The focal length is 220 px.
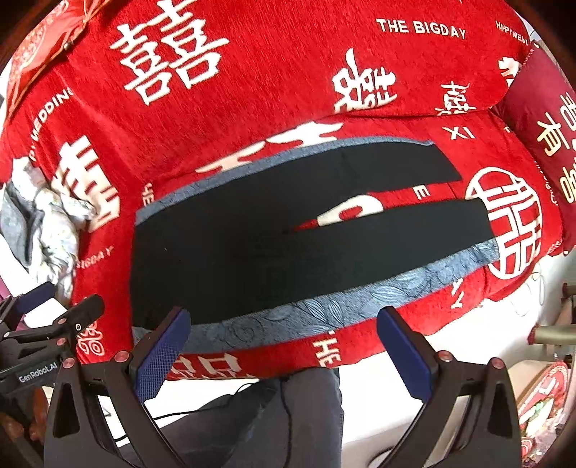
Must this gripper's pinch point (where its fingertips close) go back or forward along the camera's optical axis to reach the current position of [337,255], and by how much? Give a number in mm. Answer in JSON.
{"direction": "forward", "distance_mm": 220}

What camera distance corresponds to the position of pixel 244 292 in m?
0.357

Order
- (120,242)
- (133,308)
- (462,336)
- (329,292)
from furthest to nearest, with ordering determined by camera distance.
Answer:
1. (462,336)
2. (120,242)
3. (133,308)
4. (329,292)

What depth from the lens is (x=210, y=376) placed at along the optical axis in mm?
388

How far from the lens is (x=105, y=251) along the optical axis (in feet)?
1.608

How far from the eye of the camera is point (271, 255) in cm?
36.9

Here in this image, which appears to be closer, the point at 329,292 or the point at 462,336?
the point at 329,292

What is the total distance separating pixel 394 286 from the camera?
12.42 inches

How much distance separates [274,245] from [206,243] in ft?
0.436

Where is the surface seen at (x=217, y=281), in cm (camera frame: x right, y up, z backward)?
(-11.4, -6.3, -37.1)

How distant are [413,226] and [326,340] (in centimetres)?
24.6

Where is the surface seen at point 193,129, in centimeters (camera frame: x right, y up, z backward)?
(-19.9, 26.0, -41.8)

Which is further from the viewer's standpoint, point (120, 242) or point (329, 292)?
point (120, 242)

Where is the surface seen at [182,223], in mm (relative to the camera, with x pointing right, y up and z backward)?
(-212, 45, -432)

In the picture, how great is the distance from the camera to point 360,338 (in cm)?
32.9

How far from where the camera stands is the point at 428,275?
1.016ft

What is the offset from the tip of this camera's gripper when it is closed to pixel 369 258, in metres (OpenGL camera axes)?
(0.139, 0.015, -0.208)

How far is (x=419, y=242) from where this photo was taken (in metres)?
0.328

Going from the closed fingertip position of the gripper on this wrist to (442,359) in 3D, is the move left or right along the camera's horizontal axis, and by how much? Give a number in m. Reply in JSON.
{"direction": "right", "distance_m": 0.061}

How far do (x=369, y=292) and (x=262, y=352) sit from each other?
20.6 centimetres

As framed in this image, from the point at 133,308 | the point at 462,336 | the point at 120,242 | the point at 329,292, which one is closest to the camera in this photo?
the point at 329,292

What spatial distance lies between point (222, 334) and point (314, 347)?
15.8cm

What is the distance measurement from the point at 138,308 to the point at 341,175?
0.511 meters

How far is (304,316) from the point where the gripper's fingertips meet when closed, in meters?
0.220

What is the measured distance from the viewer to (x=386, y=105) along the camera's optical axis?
0.430 meters

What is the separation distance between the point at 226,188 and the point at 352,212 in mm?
257
